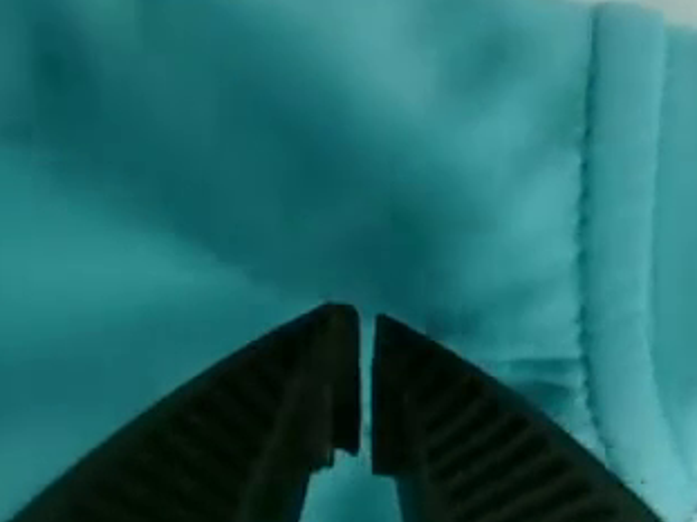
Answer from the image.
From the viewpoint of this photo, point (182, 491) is 9.9 centimeters away.
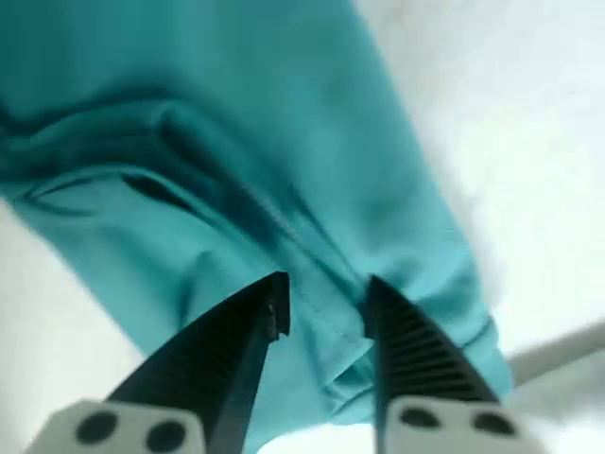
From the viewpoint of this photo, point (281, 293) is 12.6 centimeters away.
